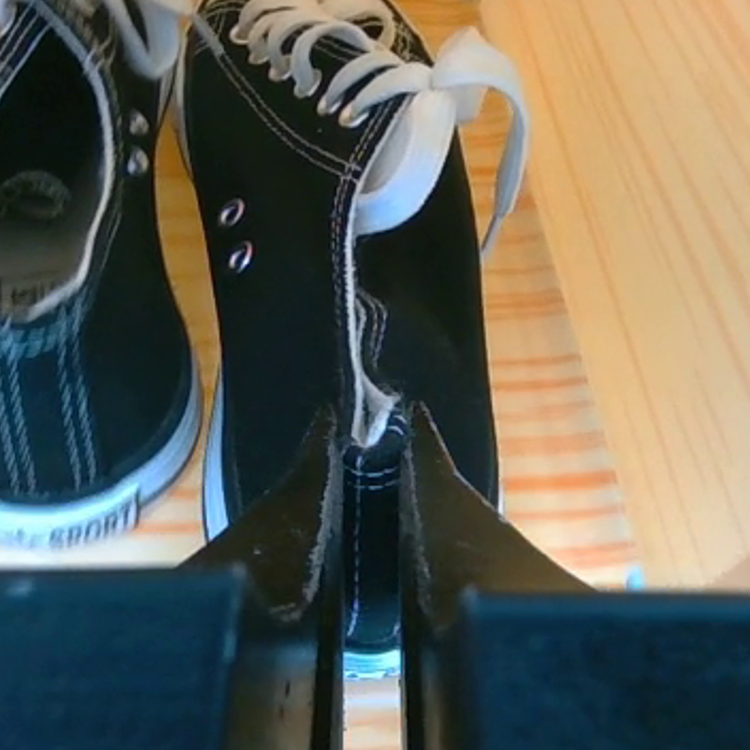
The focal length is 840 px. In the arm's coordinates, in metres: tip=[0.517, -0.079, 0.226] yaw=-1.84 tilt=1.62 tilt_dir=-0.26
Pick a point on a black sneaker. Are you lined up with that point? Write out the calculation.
Black sneaker: at (50, 378)
Spot straight below the gripper: (338, 561)
Offset right in the image ≈ -0.057 m
Offset up in the image ≈ 0.003 m
Image right, in the arm's axes = (cos(yaw), sin(yaw)) = (cos(-1.84), sin(-1.84)) = (-0.266, -0.964)
Image up, in the arm's axes = (-sin(yaw), cos(yaw)) = (0.964, -0.266)
Move = offset right × image right + offset up × image up = -0.057 × (-0.266, -0.964) + 0.003 × (0.964, -0.266) = (0.018, 0.054) m
Goal = tip + move = (0.517, -0.079) + (0.018, 0.054) = (0.535, -0.025) m
Length of the move = √(0.018² + 0.054²) = 0.057 m
Lined up (within 0.02 m)? 0.057 ≥ 0.02, so no
